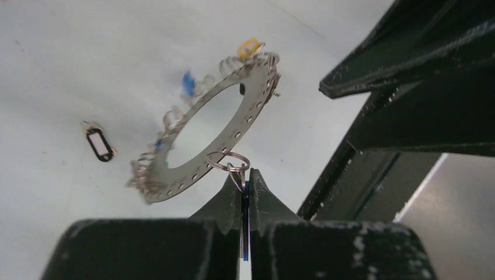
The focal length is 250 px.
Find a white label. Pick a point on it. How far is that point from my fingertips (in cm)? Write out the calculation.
Where the fingertips would meet: at (246, 172), depth ~ 14.9 cm
White label: at (95, 138), depth ~ 33.2 cm
Forward = object depth - fingertip depth = 33.2 - 14.9 = 18.3 cm
Right of the fingertips ~ -20.3 cm
Down from the fingertips ~ -2.1 cm
Straight-line distance = sqrt(forward**2 + right**2 + down**2) = sqrt(18.3**2 + (-20.3)**2 + (-2.1)**2) = 27.4 cm
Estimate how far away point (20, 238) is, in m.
0.364
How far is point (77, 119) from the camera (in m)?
0.329
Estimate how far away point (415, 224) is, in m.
0.397
